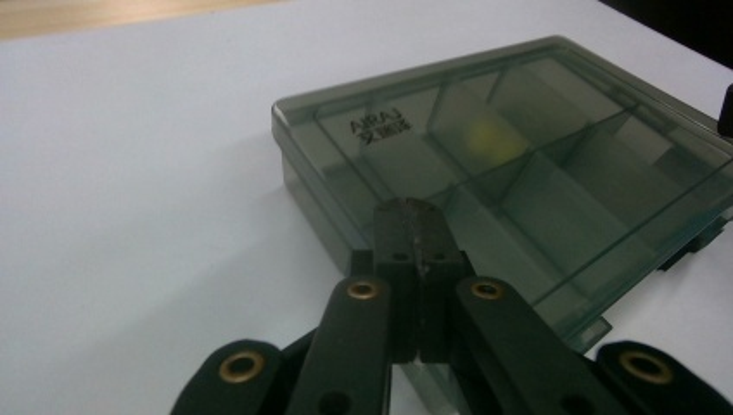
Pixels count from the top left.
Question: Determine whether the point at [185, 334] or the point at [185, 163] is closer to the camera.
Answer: the point at [185, 334]

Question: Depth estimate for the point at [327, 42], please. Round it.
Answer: 28 cm

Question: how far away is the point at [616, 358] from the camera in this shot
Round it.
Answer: 6 cm

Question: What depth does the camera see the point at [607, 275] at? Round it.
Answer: 13 cm

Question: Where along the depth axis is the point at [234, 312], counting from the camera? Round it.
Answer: 15 cm

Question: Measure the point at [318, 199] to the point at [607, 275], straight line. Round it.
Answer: 11 cm

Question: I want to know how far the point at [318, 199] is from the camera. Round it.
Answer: 14 cm

